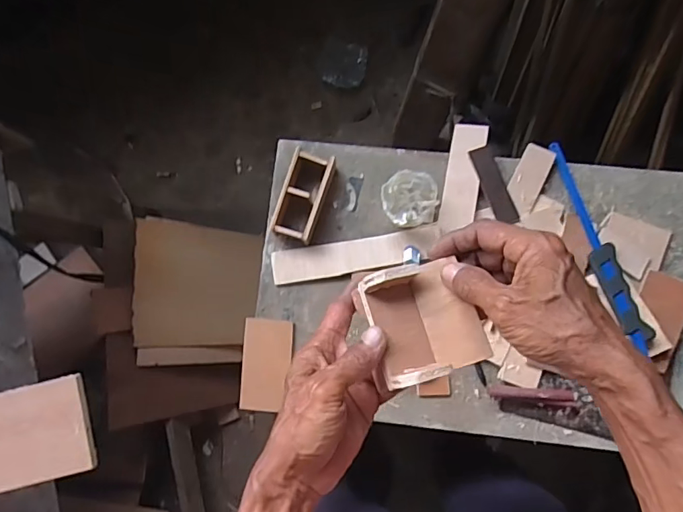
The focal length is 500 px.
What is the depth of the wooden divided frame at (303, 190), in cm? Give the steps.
Opposite edges: (316, 156), (287, 236)
Physical size: about 10.9 cm
Apparent size = sqrt((316 - 287)^2 + (236 - 156)^2) = 85 px
Distance = focal length * physical size / apparent size = 500 * 10.9 / 85 = 64.1 cm
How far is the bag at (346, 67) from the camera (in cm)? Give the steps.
Opposite edges: (343, 41), (343, 89)
Physical size: about 12.1 cm
Apparent size = 89 - 41 = 48 px
Distance = focal length * physical size / apparent size = 500 * 12.1 / 48 = 126.0 cm
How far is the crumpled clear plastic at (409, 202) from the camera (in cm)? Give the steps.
Opposite edges: (407, 169), (407, 228)
Physical size: about 7.3 cm
Apparent size = 228 - 169 = 59 px
Distance = focal length * physical size / apparent size = 500 * 7.3 / 59 = 61.9 cm
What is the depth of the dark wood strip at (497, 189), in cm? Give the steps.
Opposite edges: (477, 148), (510, 224)
Physical size: about 10.4 cm
Apparent size = sqrt((510 - 477)^2 + (224 - 148)^2) = 83 px
Distance = focal length * physical size / apparent size = 500 * 10.4 / 83 = 62.7 cm
